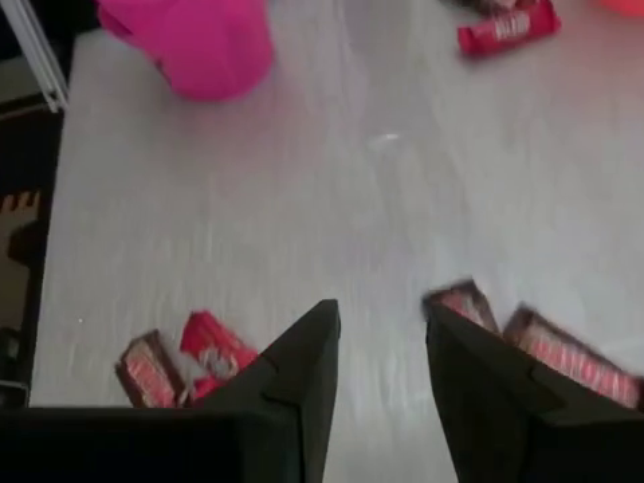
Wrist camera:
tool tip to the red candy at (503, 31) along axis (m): 0.328
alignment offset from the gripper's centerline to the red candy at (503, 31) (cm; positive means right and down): [+13.1, -9.7]
